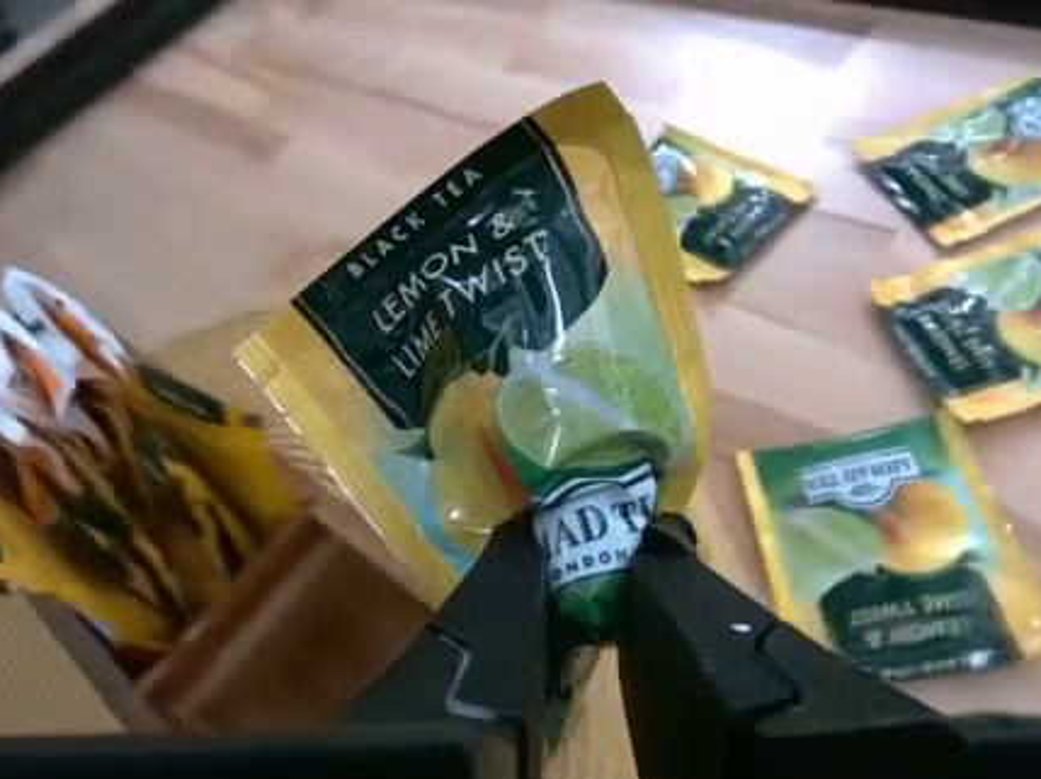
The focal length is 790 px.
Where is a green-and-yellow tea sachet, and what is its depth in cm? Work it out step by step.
Position in the image: (896, 561)
Opposite edges: (869, 432), (928, 673)
Apparent size = √((928 − 869)² + (673 − 432)²) = 248 px
Physical size ≈ 7.2 cm
Depth = focal length × physical size / apparent size = 790 × 7.2 / 248 = 22.9 cm
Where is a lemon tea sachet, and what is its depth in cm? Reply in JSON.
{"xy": [1032, 319], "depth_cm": 24.3}
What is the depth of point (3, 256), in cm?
46.1
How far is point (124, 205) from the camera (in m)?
0.454
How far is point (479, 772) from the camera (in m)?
0.039
